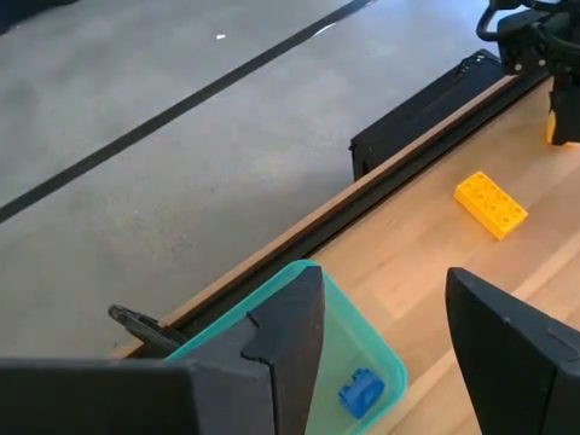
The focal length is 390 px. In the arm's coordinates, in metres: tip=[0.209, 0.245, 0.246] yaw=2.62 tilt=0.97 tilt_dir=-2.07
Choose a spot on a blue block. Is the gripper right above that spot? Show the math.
Blue block: at (360, 394)
Going straight down, the gripper lands at: (373, 417)
Error right in the image ≈ -0.008 m
Error up in the image ≈ 0.013 m
Image right, in the arm's axes = (cos(yaw), sin(yaw)) = (cos(2.62), sin(2.62)) = (-0.867, 0.498)
Image up, in the arm's axes = (-sin(yaw), cos(yaw)) = (-0.498, -0.867)
Move = error right × image right + error up × image up = -0.008 × (-0.867, 0.498) + 0.013 × (-0.498, -0.867) = (0.000, -0.015) m
Goal = tip + move = (0.209, 0.245) + (0.000, -0.015) = (0.209, 0.230) m
Distance to move = √(0.000² + (-0.015)²) = 0.015 m
Lined up (within 0.02 m)? 0.015 < 0.02, so yes
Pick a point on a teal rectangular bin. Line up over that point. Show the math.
Teal rectangular bin: at (354, 349)
Going straight down, the gripper lands at: (373, 417)
Error right in the image ≈ -0.014 m
Error up in the image ≈ 0.058 m
Image right, in the arm's axes = (cos(yaw), sin(yaw)) = (cos(2.62), sin(2.62)) = (-0.867, 0.498)
Image up, in the arm's axes = (-sin(yaw), cos(yaw)) = (-0.498, -0.867)
Move = error right × image right + error up × image up = -0.014 × (-0.867, 0.498) + 0.058 × (-0.498, -0.867) = (-0.017, -0.057) m
Goal = tip + move = (0.209, 0.245) + (-0.017, -0.057) = (0.192, 0.188) m
Distance to move = √((-0.017)² + (-0.057)²) = 0.059 m
Lined up already (within 0.02 m)? 0.059 ≥ 0.02, so no
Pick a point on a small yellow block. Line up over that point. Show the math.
Small yellow block: at (499, 213)
Going straight down, the gripper lands at: (373, 417)
Error right in the image ≈ 0.127 m
Error up in the image ≈ 0.177 m
Image right, in the arm's axes = (cos(yaw), sin(yaw)) = (cos(2.62), sin(2.62)) = (-0.867, 0.498)
Image up, in the arm's axes = (-sin(yaw), cos(yaw)) = (-0.498, -0.867)
Move = error right × image right + error up × image up = 0.127 × (-0.867, 0.498) + 0.177 × (-0.498, -0.867) = (-0.198, -0.090) m
Goal = tip + move = (0.209, 0.245) + (-0.198, -0.090) = (0.011, 0.155) m
Distance to move = √((-0.198)² + (-0.090)²) = 0.217 m
Lined up already (within 0.02 m)? 0.217 ≥ 0.02, so no
